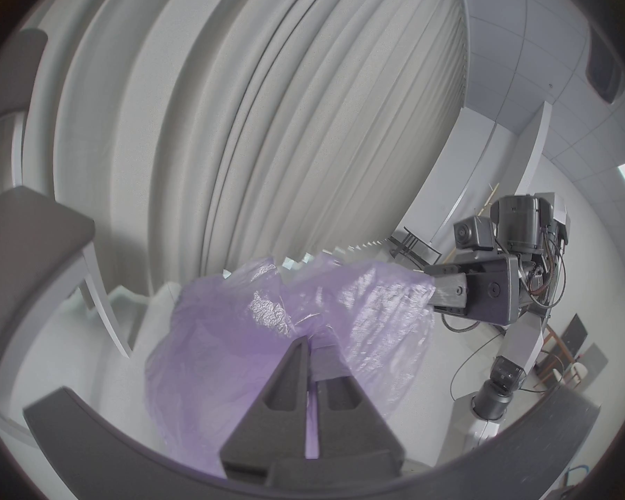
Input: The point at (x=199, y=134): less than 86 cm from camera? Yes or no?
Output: Yes
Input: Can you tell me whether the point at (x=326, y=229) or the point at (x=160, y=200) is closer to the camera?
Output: The point at (x=160, y=200)
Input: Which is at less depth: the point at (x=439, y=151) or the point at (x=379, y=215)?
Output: The point at (x=379, y=215)
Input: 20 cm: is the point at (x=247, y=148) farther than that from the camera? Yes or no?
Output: Yes
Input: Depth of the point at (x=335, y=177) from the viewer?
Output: 84.5 cm
